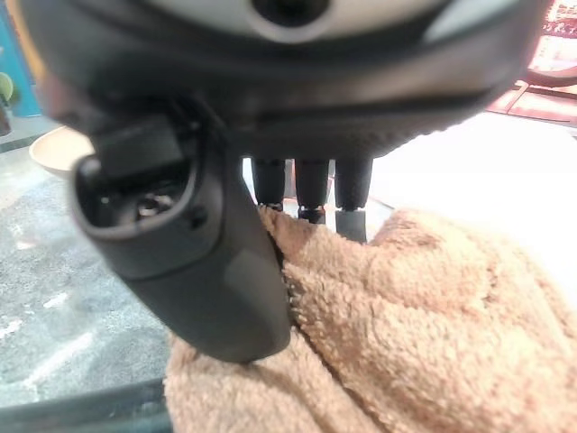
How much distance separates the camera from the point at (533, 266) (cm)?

7.9

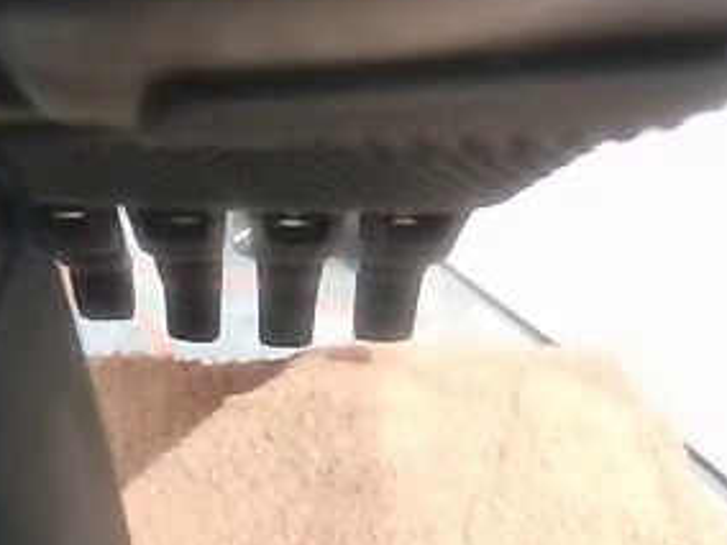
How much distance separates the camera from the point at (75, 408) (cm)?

6.7

